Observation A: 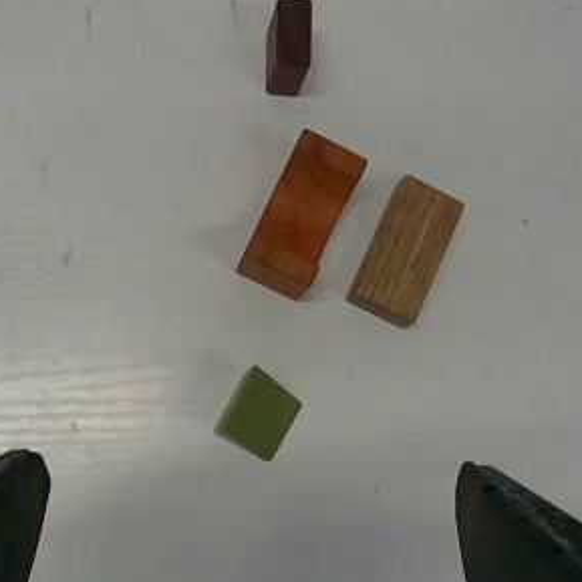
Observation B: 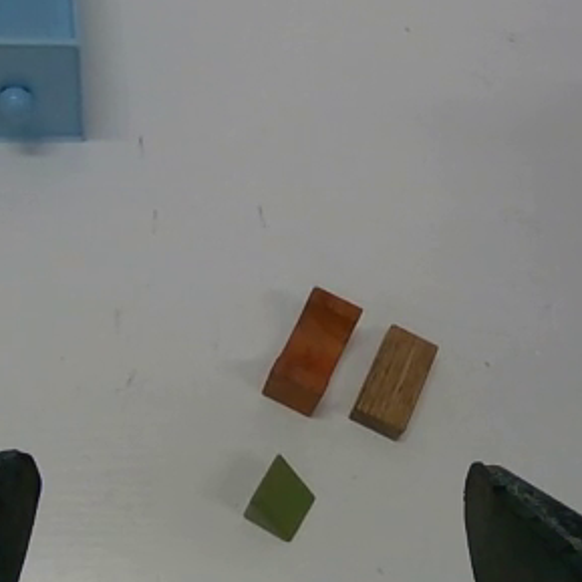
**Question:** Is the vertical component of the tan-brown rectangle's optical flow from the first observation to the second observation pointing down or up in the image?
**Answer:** down

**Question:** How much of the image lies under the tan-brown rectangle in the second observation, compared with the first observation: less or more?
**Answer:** less

